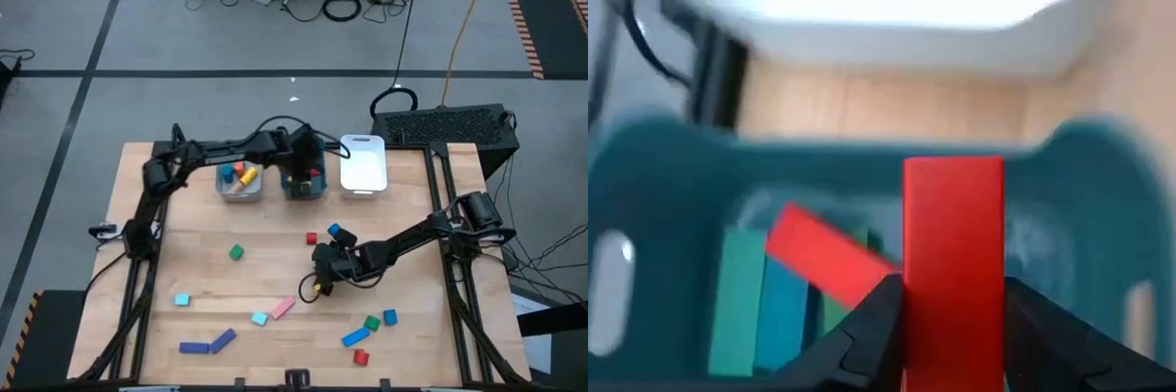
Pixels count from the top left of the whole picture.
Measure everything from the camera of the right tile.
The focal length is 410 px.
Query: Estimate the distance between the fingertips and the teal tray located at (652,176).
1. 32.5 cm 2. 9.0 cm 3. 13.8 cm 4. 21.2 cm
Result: 3
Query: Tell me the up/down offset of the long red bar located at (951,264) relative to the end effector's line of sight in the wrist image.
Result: up 1.7 cm
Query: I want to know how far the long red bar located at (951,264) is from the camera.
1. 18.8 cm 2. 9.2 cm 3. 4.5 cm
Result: 2
